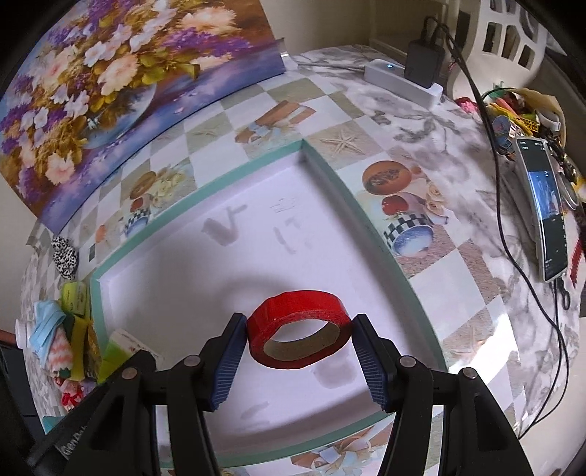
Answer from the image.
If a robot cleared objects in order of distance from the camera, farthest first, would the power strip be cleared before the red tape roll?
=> Yes
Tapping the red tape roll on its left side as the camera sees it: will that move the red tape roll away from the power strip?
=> No
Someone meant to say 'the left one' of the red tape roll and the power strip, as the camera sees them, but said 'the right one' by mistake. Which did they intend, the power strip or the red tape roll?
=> The red tape roll
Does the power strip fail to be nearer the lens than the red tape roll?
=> Yes
